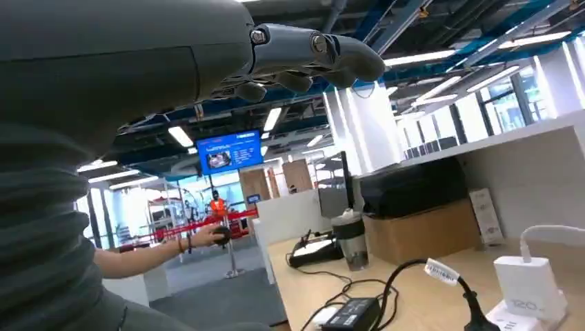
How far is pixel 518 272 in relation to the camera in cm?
34.4

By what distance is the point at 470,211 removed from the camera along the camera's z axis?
747mm

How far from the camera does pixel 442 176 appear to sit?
2.467 ft

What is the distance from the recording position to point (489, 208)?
0.751 m

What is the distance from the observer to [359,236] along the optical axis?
80.0cm

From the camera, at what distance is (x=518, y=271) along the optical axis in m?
0.344

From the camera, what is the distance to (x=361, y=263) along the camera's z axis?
2.603 feet

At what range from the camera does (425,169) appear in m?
0.751

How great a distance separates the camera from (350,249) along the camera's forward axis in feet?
2.639
